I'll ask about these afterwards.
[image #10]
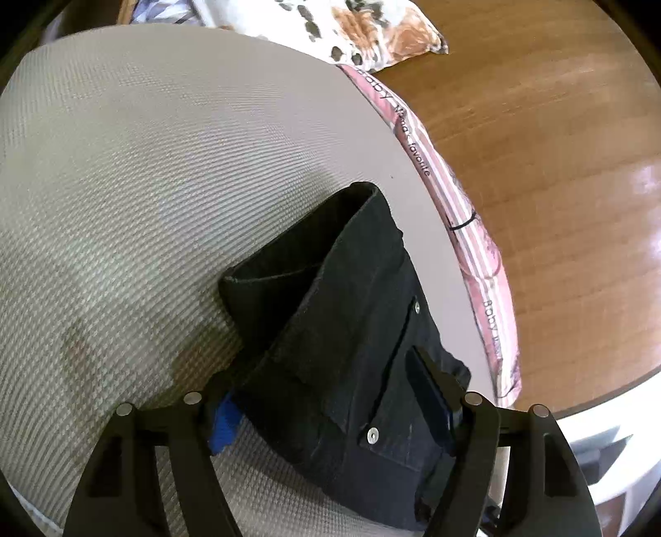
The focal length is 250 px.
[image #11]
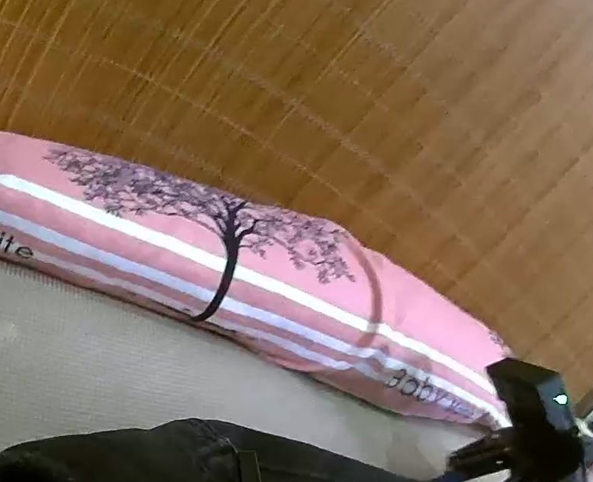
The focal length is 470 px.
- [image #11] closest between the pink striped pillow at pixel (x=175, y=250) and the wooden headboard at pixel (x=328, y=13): the pink striped pillow
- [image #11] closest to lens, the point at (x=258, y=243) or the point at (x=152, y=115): the point at (x=258, y=243)
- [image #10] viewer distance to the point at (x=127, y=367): 0.072 meters
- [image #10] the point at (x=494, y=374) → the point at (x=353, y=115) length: 0.762 meters
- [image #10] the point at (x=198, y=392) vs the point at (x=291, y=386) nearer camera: the point at (x=198, y=392)
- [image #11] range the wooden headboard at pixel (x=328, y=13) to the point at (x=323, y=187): 0.188 meters
